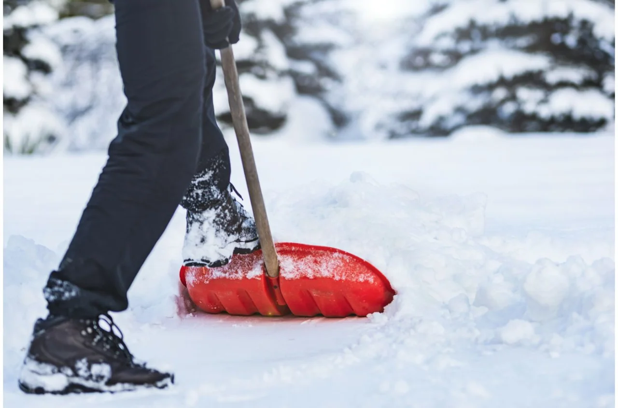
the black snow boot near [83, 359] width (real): 0.14 metres
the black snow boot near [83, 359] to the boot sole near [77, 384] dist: 0.05 metres
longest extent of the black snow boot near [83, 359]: 0.27 metres
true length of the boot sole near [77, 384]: 0.28 metres
